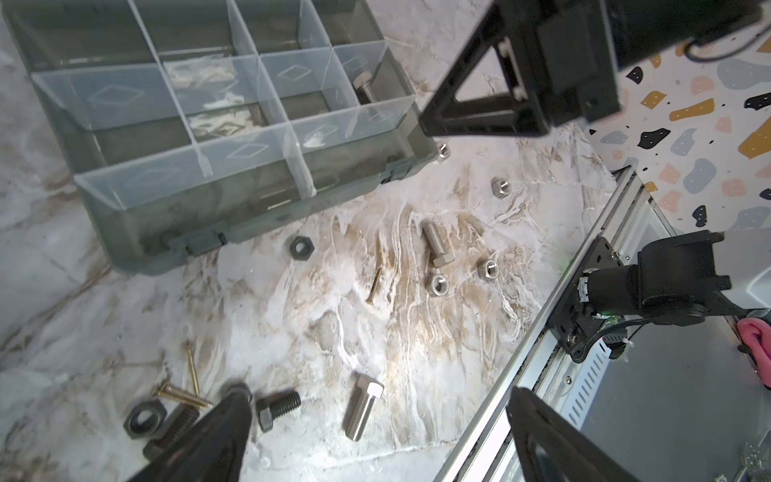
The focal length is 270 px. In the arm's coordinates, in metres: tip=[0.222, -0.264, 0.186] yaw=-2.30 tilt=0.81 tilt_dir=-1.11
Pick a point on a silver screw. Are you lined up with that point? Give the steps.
Silver screw: pixel (362, 406)
Where the gripper would land if lowered straight down: (307, 364)
Offset right in the image ≈ 0.050 m
Offset up in the image ≈ -0.035 m
Image right, in the arm's axes = (cos(yaw), sin(yaw)) = (cos(-2.30), sin(-2.30)) = (-0.666, -0.746)
Image up, in the arm's axes = (-sin(yaw), cos(yaw)) = (0.746, -0.666)
Move = offset right · image right + offset up · image up = 0.050 · (-0.666, -0.746) + (-0.035) · (0.746, -0.666) = (-0.059, -0.014) m
New position = tip + move = (0.222, -0.264) + (-0.059, -0.014) = (0.163, -0.278) m
Distance to move = √((-0.059)² + (-0.014)²) = 0.061 m
Lined up (within 0.02 m)? 0.061 ≥ 0.02, so no
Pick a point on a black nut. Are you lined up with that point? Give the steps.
Black nut: pixel (302, 250)
Where the gripper would land if lowered straight down: (307, 364)
Offset right in the image ≈ -0.012 m
Offset up in the image ≈ 0.101 m
Image right, in the arm's axes = (cos(yaw), sin(yaw)) = (cos(-2.30), sin(-2.30)) = (-0.666, -0.746)
Image up, in the arm's axes = (-sin(yaw), cos(yaw)) = (0.746, -0.666)
Move = offset right · image right + offset up · image up = -0.012 · (-0.666, -0.746) + 0.101 · (0.746, -0.666) = (0.083, -0.058) m
New position = tip + move = (0.222, -0.264) + (0.083, -0.058) = (0.305, -0.322) m
Distance to move = √(0.083² + (-0.058)²) = 0.101 m
Lined up (within 0.02 m)? 0.101 ≥ 0.02, so no
